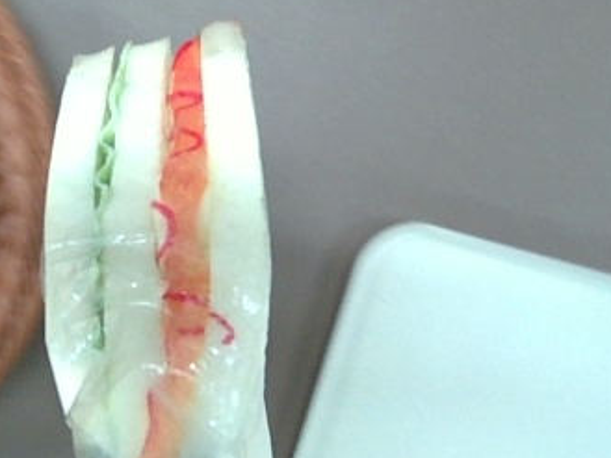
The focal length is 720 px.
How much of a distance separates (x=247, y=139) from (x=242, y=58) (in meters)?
0.027

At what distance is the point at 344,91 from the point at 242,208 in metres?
0.256

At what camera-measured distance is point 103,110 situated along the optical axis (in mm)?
150

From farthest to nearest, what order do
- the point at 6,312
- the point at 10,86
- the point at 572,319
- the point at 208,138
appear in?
1. the point at 572,319
2. the point at 6,312
3. the point at 10,86
4. the point at 208,138

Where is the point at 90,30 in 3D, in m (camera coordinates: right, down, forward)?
(-0.110, -0.102, 0.356)

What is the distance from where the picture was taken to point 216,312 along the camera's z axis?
135mm

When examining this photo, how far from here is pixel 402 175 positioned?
0.398 meters

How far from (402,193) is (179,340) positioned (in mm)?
281

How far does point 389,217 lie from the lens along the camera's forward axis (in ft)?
1.314

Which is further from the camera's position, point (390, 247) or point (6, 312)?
point (390, 247)

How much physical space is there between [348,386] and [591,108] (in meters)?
0.201

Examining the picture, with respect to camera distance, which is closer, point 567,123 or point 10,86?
point 10,86

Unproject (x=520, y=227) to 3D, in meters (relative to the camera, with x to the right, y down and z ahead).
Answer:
(0.117, -0.001, 0.414)

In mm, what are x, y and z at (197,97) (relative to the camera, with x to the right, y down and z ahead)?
(-23, -28, 154)

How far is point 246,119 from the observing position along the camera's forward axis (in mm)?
151

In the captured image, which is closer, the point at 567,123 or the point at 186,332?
the point at 186,332

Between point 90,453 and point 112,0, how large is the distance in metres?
0.285

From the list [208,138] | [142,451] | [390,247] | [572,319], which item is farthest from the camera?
[572,319]

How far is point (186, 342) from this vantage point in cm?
13.2

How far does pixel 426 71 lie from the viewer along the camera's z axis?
391 mm

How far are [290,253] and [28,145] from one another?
5.96 inches

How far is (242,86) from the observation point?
6.15 inches

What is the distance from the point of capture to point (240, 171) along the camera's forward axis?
143 mm
